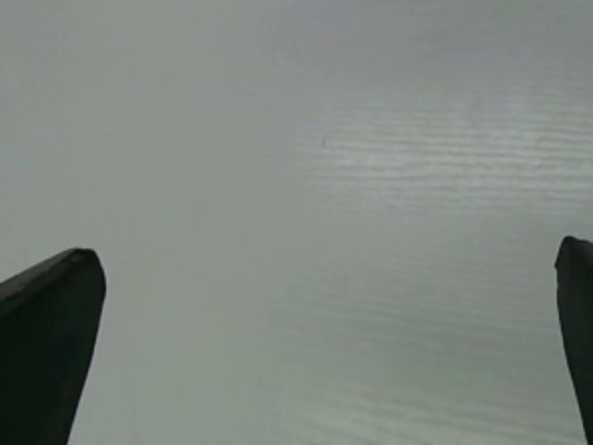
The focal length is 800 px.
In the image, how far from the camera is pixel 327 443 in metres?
0.327

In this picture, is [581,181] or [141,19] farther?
[141,19]

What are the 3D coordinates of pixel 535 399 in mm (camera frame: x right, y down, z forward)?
(83, 61, 274)

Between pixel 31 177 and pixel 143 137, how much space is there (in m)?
0.091

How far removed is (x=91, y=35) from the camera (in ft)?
1.370

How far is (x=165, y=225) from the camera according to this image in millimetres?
384

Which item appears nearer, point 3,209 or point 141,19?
point 141,19

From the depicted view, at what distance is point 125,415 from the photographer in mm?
399

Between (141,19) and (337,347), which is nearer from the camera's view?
(337,347)

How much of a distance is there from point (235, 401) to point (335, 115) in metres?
0.133

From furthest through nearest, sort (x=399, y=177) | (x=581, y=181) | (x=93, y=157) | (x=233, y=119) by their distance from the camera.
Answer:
(x=93, y=157) → (x=233, y=119) → (x=399, y=177) → (x=581, y=181)

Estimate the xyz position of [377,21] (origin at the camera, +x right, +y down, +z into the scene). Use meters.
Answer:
(0.033, -0.081, 0.312)

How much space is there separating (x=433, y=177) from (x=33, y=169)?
0.246 metres

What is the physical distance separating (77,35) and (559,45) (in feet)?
0.866

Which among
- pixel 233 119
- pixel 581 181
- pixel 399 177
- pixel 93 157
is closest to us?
pixel 581 181

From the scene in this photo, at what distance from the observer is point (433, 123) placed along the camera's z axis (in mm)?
298

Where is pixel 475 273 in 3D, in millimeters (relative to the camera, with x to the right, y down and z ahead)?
(66, 19, 288)

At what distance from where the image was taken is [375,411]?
313 millimetres

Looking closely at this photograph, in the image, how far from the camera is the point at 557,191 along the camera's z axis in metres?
0.269

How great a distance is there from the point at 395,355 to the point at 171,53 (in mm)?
181

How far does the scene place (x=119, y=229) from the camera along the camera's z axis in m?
0.403

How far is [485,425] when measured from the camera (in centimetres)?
28.6
